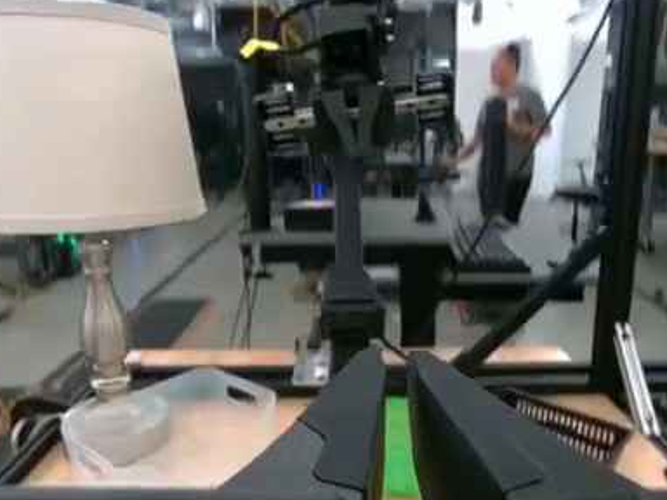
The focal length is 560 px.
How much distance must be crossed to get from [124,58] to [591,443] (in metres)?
0.620

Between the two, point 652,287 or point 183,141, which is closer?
point 183,141

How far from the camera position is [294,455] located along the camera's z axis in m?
0.063

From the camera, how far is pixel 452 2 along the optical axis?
14.228 feet

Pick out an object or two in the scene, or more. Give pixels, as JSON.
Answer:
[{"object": "person", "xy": [504, 127]}]

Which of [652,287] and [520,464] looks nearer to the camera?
[520,464]

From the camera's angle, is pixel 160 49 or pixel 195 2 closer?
pixel 160 49

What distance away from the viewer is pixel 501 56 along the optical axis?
4168 mm

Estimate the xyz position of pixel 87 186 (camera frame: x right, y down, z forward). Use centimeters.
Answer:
(-21.9, -5.6, 50.6)

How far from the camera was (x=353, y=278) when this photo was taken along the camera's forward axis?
78.4 centimetres

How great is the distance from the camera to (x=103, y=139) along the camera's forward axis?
0.512 meters

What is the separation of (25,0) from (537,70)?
4.418m

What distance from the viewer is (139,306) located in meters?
3.694

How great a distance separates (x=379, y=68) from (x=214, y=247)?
15.786 ft

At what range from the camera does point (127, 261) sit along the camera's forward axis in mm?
4804

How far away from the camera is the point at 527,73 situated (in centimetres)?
435.7

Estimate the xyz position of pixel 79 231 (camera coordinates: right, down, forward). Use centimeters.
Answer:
(-22.7, -1.6, 50.3)

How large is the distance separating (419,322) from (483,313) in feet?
0.480
